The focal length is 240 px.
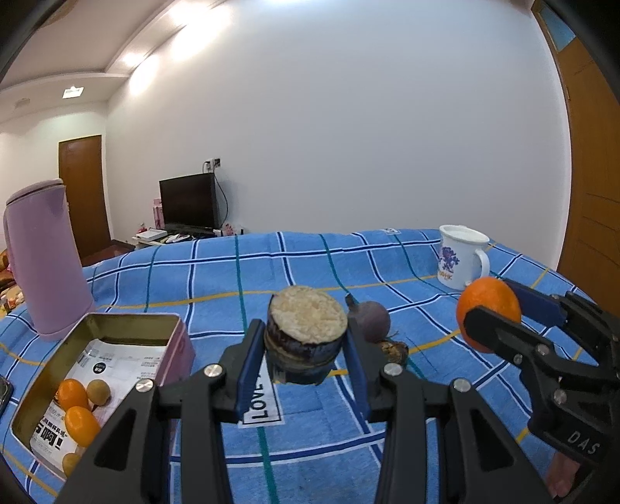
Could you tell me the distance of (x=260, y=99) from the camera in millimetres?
1340

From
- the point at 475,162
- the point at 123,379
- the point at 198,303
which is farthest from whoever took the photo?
the point at 475,162

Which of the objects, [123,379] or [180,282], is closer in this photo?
[123,379]

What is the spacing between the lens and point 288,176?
1467mm

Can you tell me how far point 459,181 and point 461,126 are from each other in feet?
1.048

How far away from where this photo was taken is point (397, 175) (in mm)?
1173

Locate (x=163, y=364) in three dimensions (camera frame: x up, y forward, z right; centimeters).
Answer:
(-8.0, 15.5, -11.2)

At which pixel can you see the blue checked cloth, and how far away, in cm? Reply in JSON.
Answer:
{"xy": [217, 279], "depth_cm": 34.9}

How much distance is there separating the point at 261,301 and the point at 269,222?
138.3 cm

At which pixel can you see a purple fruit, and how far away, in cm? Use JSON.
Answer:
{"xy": [372, 320], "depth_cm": 22.5}

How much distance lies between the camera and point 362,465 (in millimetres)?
118

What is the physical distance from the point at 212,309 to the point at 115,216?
4061 mm

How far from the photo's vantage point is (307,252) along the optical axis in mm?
408

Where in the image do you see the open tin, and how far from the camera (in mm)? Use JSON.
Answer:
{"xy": [128, 322], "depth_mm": 213}

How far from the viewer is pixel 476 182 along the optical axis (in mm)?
970

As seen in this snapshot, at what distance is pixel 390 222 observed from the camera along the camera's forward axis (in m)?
1.284

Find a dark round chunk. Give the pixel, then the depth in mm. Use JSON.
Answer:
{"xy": [305, 335], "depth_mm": 96}

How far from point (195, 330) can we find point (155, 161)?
102.09 inches

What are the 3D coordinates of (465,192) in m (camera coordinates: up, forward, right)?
(0.396, 1.022, 0.879)

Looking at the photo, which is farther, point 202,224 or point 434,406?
point 202,224

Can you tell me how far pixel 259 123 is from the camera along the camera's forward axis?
1410mm
